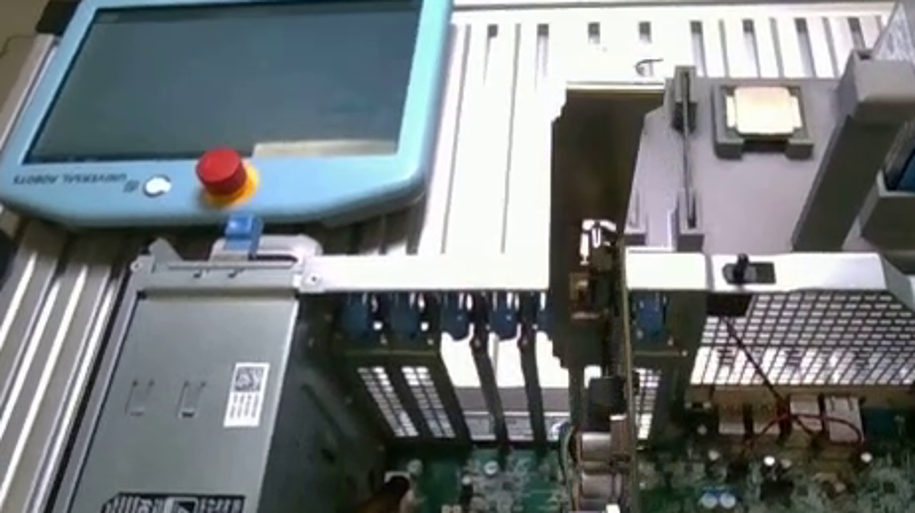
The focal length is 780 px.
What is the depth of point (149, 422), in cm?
28.3
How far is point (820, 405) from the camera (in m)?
0.399
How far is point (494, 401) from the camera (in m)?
0.380
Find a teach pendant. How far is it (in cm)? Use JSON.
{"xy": [222, 86], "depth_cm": 55.6}
